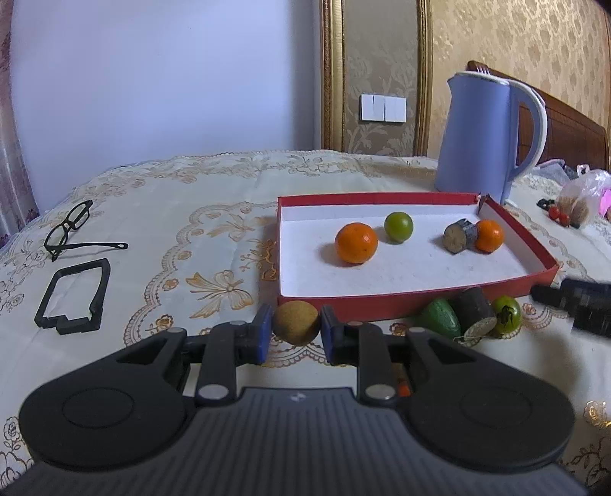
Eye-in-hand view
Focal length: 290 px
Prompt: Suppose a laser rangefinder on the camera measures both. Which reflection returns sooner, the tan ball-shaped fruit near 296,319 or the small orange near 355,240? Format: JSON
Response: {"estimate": "the tan ball-shaped fruit"}

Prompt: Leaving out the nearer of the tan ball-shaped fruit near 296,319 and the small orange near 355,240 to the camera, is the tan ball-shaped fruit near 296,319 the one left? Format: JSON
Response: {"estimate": "no"}

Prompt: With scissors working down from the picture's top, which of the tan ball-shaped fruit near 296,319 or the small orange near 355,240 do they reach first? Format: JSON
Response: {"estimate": "the small orange"}

